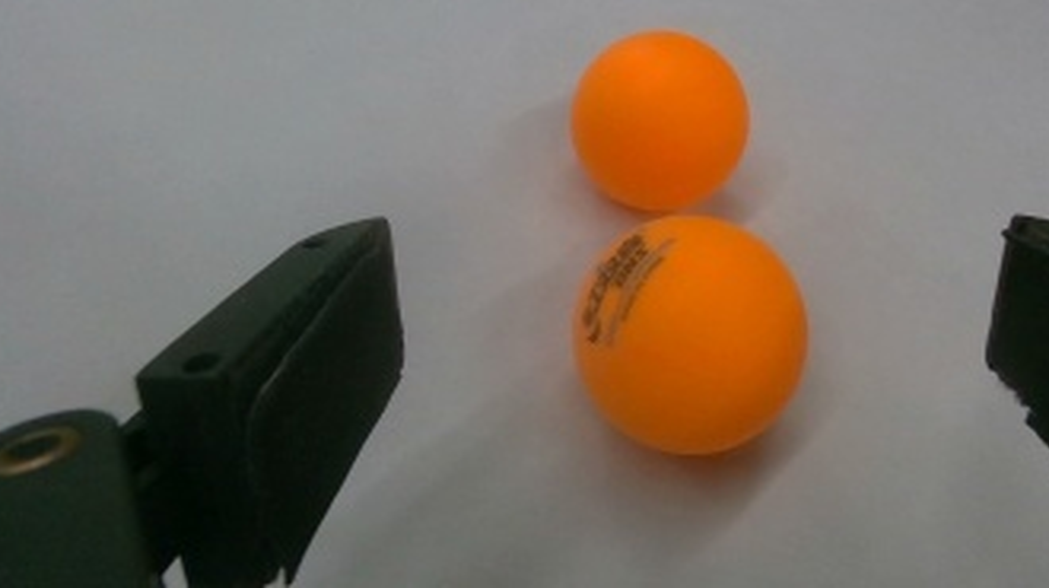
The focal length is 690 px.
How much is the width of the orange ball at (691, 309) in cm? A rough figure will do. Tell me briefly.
About 4 cm, judging by the image.
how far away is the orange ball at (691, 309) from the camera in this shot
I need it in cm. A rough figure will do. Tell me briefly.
It's about 10 cm away.
